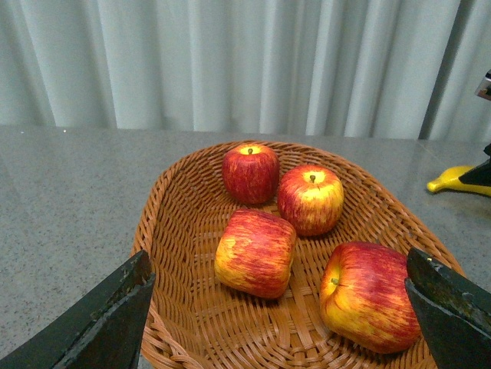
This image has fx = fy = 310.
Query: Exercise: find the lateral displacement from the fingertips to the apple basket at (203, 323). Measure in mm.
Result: 41 left
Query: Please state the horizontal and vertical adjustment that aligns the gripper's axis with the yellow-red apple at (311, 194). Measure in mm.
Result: 56 right, 84 down
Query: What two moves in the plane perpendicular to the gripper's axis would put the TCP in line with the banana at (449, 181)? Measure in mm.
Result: 288 right, 141 down
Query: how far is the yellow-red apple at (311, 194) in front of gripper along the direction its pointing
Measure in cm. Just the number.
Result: 17.9
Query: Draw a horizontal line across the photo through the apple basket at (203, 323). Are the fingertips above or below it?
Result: above
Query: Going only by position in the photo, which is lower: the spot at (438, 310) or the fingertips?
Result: the spot at (438, 310)
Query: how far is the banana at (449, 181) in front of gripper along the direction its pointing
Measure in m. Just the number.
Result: 0.310
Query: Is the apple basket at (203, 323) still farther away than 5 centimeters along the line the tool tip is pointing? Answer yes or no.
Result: yes
